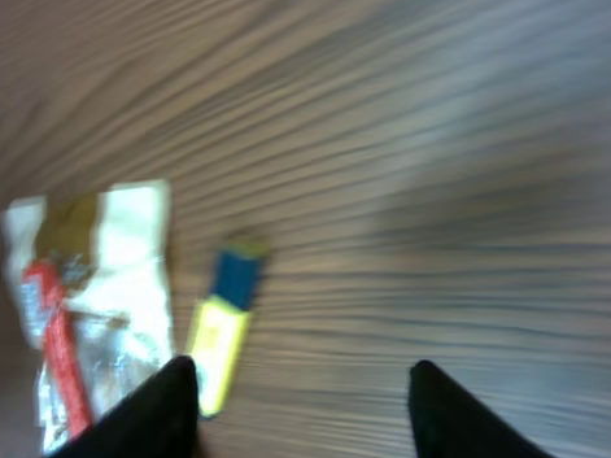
What's the camera's distance to pixel (579, 440)? No need to be exact. Tell me briefly.

The depth of pixel (579, 440) is 17 centimeters.

Ranking pixel (575, 165) and pixel (158, 125) by distance from the camera, which comes out farther? Tell me briefly.

For pixel (575, 165) versus pixel (158, 125), the deeper object is pixel (158, 125).

What is the distance between the camera and pixel (336, 256)? No need to be exact. Tell me briefly.

In this image, the depth of pixel (336, 256) is roughly 20 centimeters.

Pixel (592, 24) and pixel (353, 430): which is further from the camera? Tell me briefly.

Of pixel (592, 24) and pixel (353, 430), the one sitting further away is pixel (353, 430).

In the actual world, pixel (158, 125) is how far from pixel (592, 24)? No need to be exact. Tell me briefly.

Taking depth into account, pixel (158, 125) and pixel (592, 24) are 20 centimeters apart.

Can you tell how far pixel (579, 232) is from the camera? No need to be exact. Tell me briefly.

Measured from the camera, pixel (579, 232) is 16 centimeters away.

Please estimate how far pixel (579, 440) lies from pixel (575, 165). No need to be exact. Tell me briefly.

A straight line from pixel (579, 440) to pixel (575, 165) would be 11 centimeters long.

How far is pixel (579, 232) located from pixel (353, 430)? No need to be exact. Tell me briefly.

Pixel (353, 430) lies at a distance from pixel (579, 232) of about 14 centimeters.

